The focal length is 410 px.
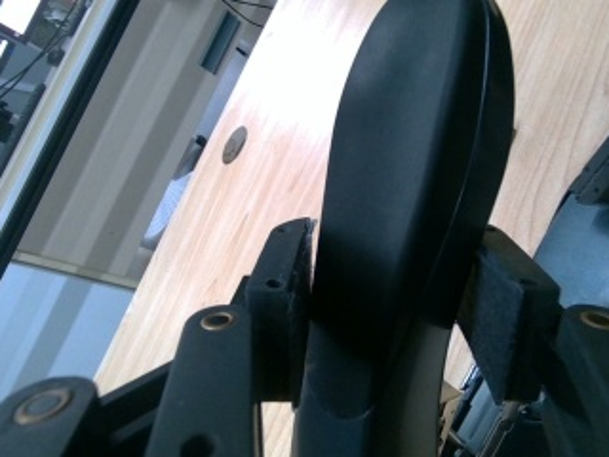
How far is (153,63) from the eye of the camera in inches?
55.27

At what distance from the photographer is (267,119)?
455 millimetres

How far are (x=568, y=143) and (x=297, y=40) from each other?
0.349 meters

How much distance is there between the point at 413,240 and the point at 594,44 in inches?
8.45

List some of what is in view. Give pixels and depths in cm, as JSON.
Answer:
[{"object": "black elongated case lid", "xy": [412, 143], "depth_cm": 6.5}]

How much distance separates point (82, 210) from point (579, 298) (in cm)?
148.0

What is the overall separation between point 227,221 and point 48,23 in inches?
64.14

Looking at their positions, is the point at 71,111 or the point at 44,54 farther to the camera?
the point at 44,54

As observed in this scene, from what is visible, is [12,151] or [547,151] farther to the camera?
[12,151]

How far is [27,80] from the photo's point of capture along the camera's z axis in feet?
5.426

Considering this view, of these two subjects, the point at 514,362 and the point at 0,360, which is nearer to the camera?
the point at 514,362

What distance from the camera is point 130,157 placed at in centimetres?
143.8

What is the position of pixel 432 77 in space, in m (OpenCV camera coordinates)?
(0.020, -0.024, 0.063)

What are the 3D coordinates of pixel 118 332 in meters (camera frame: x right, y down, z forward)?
(-0.241, 0.136, 0.561)

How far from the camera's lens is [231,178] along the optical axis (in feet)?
1.545

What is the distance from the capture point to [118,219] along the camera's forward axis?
1.460 m

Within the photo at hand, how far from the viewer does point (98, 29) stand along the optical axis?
1098mm

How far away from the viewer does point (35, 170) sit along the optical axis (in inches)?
39.46
